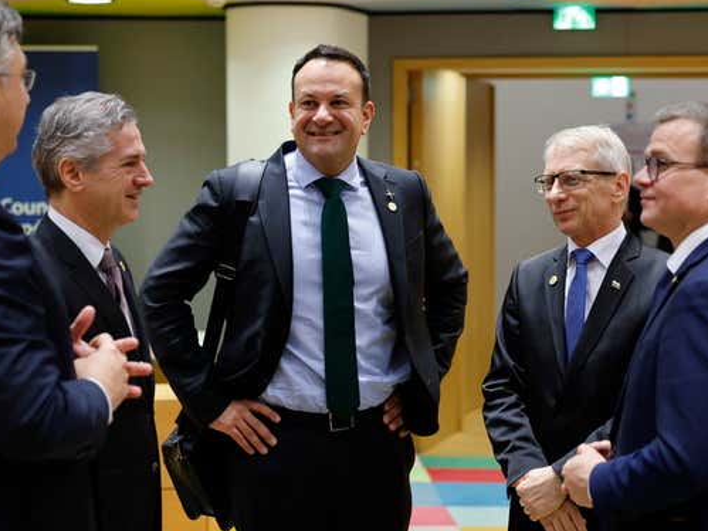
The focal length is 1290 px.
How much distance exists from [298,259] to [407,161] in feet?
16.6

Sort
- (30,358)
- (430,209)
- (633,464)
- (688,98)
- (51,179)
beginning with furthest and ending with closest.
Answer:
(688,98) → (430,209) → (51,179) → (633,464) → (30,358)

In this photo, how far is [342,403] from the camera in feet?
10.4

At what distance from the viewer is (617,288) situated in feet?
10.7

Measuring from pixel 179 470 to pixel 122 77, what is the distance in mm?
5343

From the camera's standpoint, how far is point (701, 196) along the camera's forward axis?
2.54 metres

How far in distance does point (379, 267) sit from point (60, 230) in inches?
32.9

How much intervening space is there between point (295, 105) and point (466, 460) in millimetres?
5414

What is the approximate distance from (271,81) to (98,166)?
464 centimetres

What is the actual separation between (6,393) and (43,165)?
1167 mm

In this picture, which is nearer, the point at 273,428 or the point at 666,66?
the point at 273,428

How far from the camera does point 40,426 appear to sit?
1.93 metres

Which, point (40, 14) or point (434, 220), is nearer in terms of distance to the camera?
point (434, 220)

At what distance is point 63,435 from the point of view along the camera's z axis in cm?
197

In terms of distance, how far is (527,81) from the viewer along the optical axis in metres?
11.1

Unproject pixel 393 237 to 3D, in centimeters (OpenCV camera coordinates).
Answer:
(10, -7, 331)

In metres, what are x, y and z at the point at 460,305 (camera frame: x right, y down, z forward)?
(0.29, 0.11, 3.57)

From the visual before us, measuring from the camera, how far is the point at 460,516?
6961 millimetres

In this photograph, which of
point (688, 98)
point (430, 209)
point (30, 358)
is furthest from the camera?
point (688, 98)

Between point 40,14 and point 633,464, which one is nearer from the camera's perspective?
point 633,464

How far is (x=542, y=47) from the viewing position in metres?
8.22

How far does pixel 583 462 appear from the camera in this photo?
8.75ft

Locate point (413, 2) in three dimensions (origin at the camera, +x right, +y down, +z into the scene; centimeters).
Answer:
(35, -156, 769)
